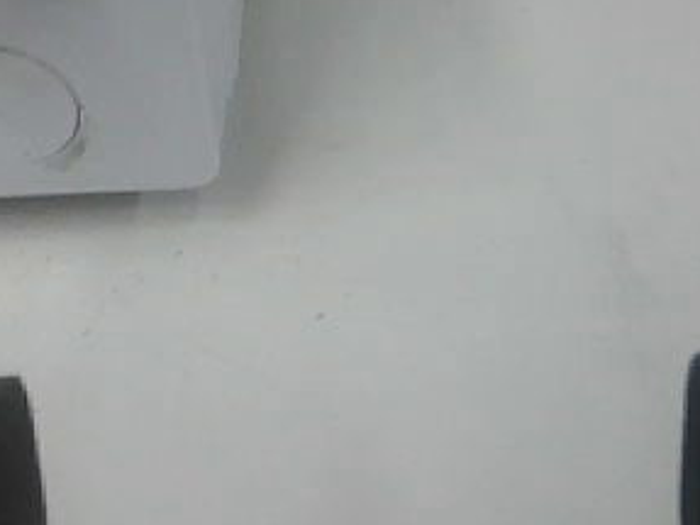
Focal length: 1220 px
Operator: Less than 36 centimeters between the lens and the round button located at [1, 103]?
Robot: Yes.
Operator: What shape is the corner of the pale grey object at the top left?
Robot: Rounded
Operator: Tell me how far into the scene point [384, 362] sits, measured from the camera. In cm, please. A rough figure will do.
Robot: 28 centimeters.
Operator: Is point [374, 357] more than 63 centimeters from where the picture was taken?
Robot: No.
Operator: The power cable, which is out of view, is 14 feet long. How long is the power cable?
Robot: 14 feet
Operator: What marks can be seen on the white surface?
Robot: The white surface has a few small dark specks scattered on it.
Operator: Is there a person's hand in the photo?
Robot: No
